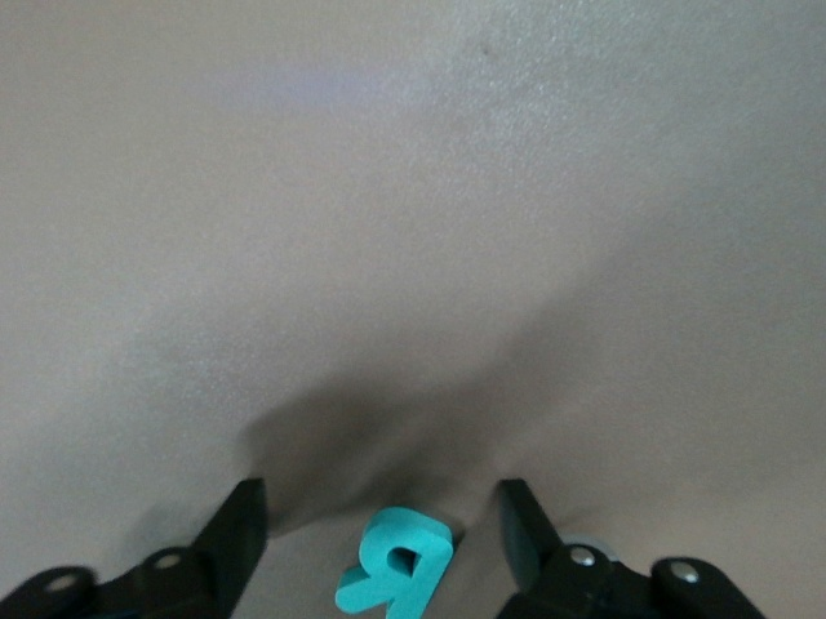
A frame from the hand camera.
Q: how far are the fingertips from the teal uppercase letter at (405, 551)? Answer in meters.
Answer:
0.021 m
